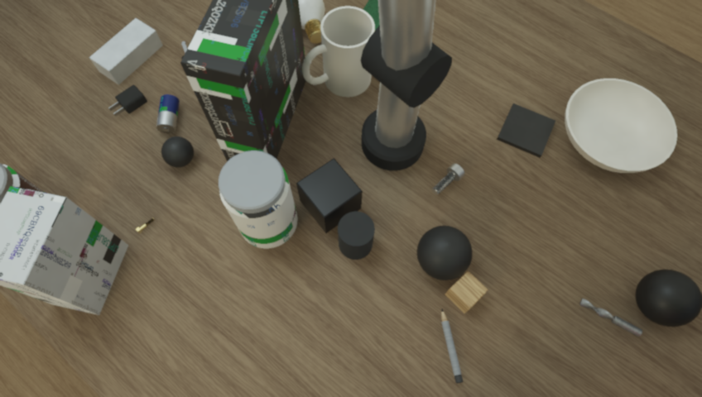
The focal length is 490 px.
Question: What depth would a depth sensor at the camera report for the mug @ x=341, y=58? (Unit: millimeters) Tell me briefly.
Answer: The mug @ x=341, y=58 sits 650 millimetres from the camera.

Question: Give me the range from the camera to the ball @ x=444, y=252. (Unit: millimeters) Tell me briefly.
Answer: Along the camera's viewing axis, the ball @ x=444, y=252 is 564 millimetres out.

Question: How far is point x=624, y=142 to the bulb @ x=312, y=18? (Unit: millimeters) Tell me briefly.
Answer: Going straight from point x=624, y=142 to the bulb @ x=312, y=18 covers 488 millimetres.

